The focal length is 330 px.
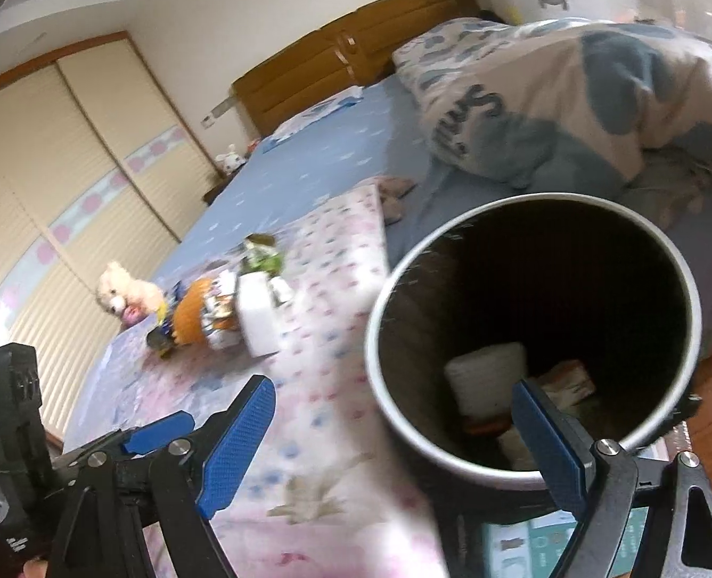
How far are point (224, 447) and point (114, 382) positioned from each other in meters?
0.62

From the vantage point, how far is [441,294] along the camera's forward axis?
252mm

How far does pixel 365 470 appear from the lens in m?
0.16

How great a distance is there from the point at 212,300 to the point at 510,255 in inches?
10.54

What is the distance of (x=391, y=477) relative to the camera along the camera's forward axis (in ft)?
0.51

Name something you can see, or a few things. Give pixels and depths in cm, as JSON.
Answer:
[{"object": "trash bin", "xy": [533, 307], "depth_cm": 25.1}]

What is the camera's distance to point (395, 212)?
472 mm

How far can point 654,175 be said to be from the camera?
238 millimetres

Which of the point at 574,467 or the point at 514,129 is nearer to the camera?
the point at 574,467

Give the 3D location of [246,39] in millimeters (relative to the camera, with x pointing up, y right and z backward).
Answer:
(1784, -845, -1765)

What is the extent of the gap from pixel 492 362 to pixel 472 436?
6.7cm

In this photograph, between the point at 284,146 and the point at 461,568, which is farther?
the point at 284,146

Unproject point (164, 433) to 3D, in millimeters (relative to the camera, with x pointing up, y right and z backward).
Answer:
(-106, -146, -198)

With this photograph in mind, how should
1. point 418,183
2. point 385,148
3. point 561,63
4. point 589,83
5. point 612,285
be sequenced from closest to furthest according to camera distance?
point 612,285, point 589,83, point 561,63, point 418,183, point 385,148

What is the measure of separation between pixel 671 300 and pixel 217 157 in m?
2.58

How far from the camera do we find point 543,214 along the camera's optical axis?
0.21m

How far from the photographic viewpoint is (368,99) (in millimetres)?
1515

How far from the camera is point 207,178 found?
8.021 feet
